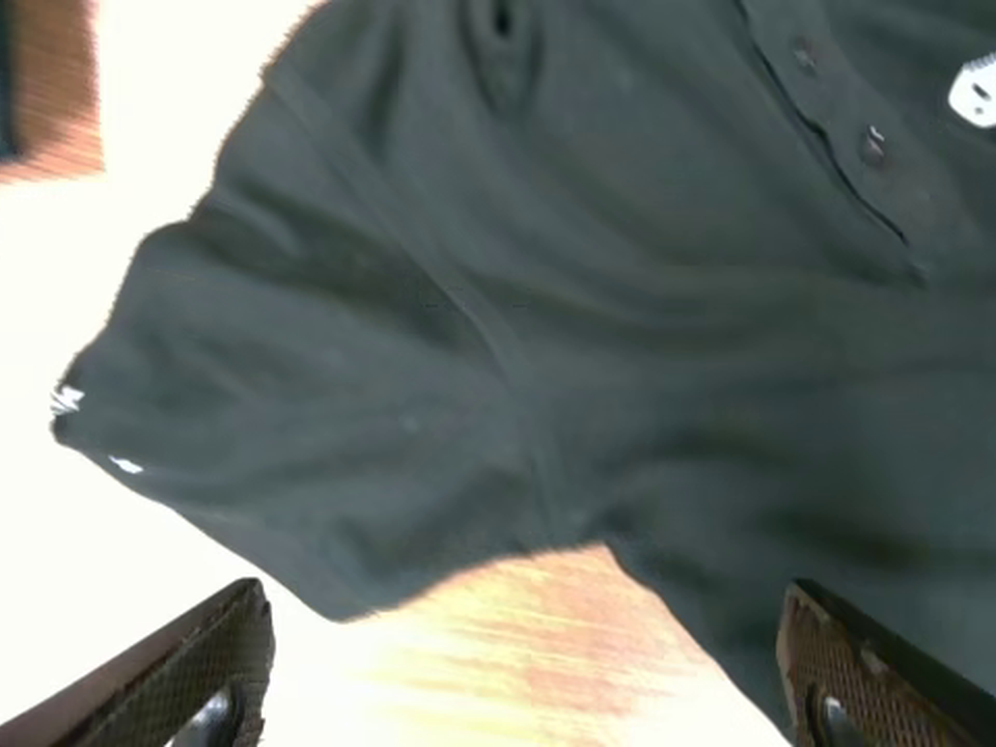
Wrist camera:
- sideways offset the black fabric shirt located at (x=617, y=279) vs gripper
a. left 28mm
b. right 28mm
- b
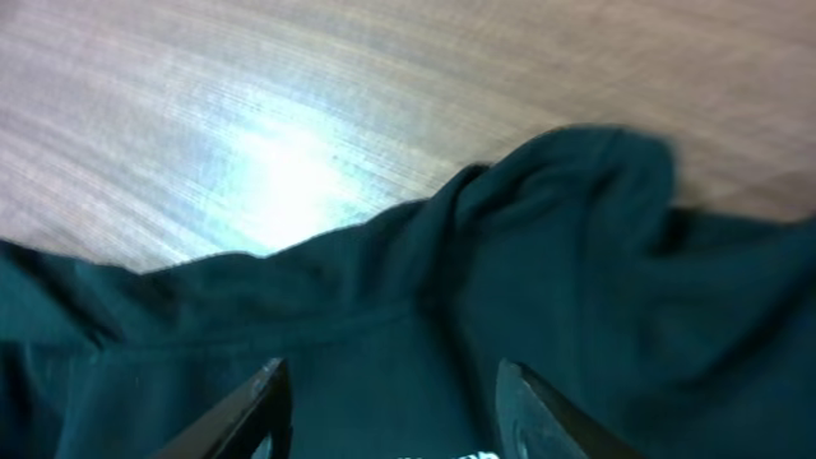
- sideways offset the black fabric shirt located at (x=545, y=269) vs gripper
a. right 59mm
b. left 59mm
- a
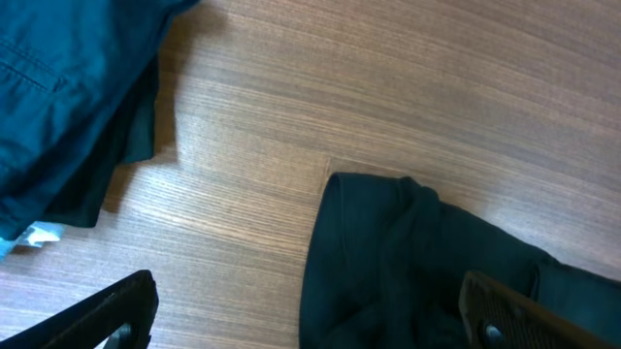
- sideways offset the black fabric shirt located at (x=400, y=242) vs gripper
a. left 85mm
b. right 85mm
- b
